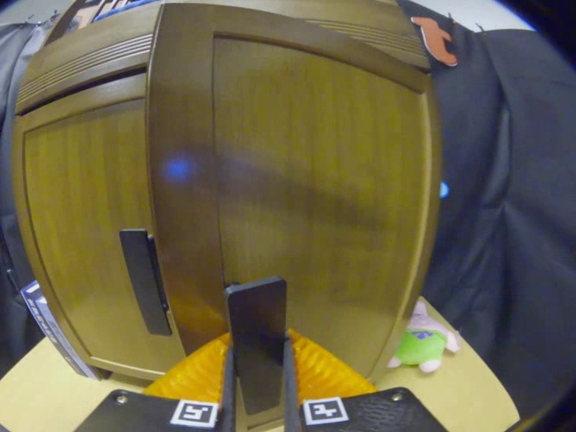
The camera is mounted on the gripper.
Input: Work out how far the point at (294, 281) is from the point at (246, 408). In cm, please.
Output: 10.4 centimetres.
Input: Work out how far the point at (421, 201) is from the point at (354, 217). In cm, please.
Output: 5.7 centimetres.
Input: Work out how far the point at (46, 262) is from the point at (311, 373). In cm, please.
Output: 21.3 centimetres.
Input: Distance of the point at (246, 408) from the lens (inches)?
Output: 4.5 inches.
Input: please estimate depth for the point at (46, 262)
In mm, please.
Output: 127 millimetres.
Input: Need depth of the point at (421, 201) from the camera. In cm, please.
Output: 15.6 centimetres.
